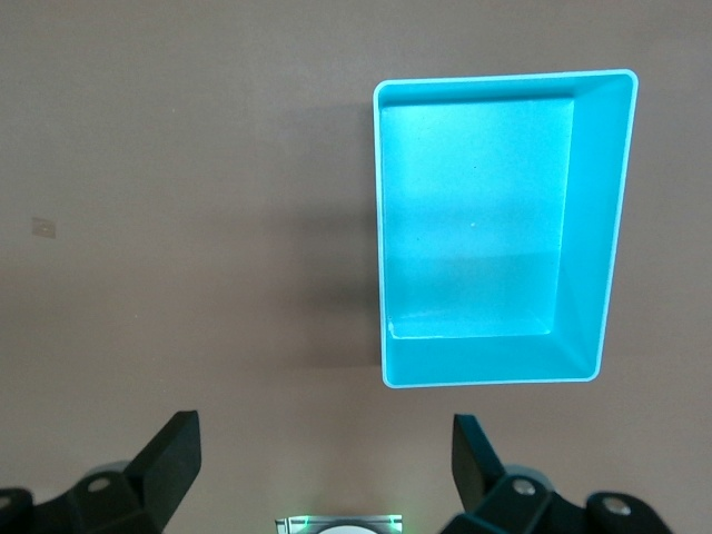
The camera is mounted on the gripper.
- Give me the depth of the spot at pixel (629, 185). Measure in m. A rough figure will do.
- around 0.52 m
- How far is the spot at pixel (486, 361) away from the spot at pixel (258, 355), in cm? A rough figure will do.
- around 30 cm
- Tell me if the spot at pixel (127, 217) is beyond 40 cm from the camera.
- yes
